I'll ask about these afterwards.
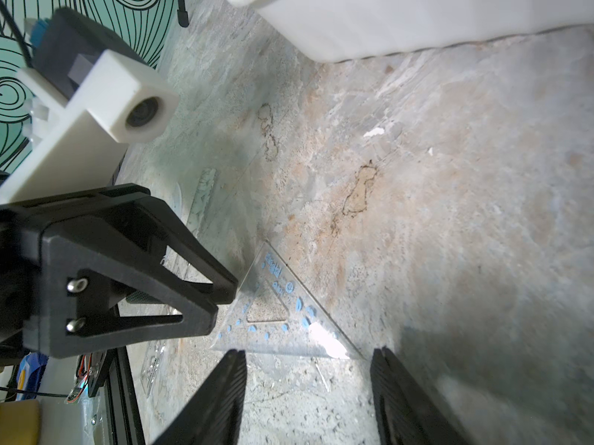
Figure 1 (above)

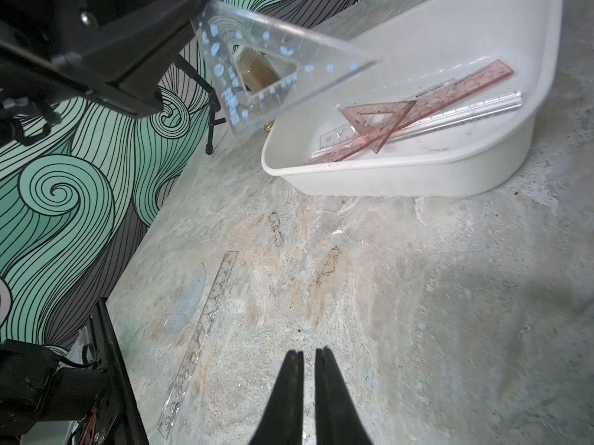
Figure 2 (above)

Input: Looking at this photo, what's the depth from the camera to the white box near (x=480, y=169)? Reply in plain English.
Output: Its depth is about 151 mm.
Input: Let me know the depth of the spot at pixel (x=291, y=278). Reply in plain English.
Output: Estimated at 257 mm.
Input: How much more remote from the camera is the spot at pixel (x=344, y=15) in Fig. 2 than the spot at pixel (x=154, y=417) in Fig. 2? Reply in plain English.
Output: It's 98 mm farther away.
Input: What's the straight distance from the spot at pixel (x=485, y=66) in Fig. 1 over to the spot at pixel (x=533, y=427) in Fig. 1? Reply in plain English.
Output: About 110 mm.
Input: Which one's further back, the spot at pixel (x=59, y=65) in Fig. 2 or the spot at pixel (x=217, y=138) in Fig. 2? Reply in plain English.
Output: The farther one is the spot at pixel (x=217, y=138) in Fig. 2.
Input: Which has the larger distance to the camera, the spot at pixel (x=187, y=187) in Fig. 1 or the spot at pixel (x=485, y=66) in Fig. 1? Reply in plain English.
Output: The spot at pixel (x=187, y=187) in Fig. 1, by depth.
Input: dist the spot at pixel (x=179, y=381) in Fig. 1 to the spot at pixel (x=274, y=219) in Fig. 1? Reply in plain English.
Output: That's roughly 152 mm.
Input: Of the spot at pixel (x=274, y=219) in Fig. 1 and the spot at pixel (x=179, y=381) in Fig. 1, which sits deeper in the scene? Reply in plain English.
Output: Farther: the spot at pixel (x=179, y=381) in Fig. 1
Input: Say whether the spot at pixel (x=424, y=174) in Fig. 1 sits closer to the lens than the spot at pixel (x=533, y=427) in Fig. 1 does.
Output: no
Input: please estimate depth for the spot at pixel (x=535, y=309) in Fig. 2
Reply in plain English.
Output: 135 mm or so.
